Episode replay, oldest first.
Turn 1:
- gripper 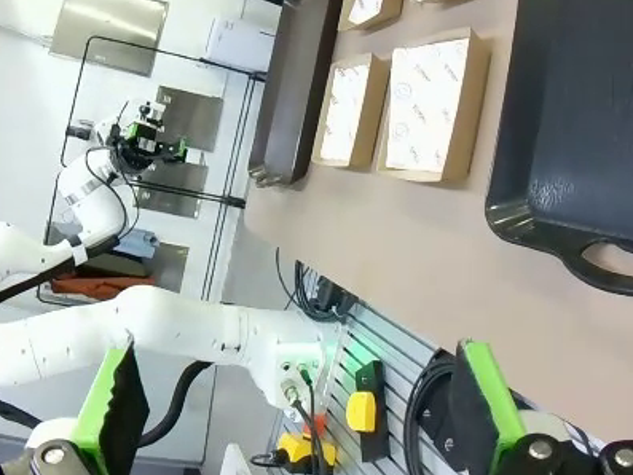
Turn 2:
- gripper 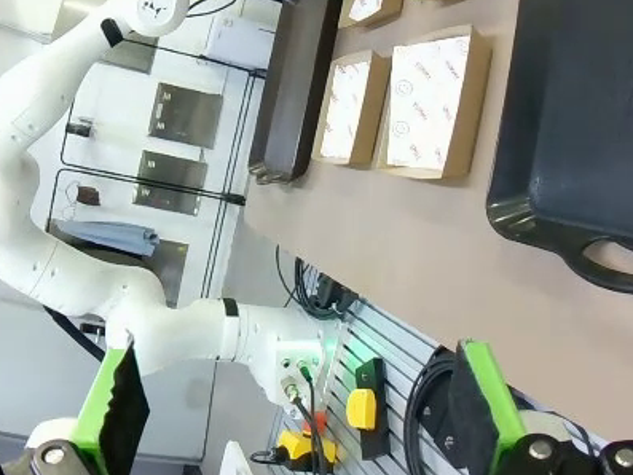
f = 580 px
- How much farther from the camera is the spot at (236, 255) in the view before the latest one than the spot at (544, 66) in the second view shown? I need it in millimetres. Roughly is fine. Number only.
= 3672
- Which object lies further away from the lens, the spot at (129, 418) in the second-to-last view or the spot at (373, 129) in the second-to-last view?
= spot at (373, 129) in the second-to-last view
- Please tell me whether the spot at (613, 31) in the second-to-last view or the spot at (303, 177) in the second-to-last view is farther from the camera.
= spot at (303, 177) in the second-to-last view
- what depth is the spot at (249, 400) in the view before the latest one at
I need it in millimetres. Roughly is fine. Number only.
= 3550
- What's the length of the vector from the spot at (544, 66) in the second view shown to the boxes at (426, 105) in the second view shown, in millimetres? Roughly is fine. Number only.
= 163
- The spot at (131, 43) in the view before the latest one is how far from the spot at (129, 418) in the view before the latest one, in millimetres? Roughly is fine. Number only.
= 4038
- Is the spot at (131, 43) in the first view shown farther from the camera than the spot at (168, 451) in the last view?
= No.
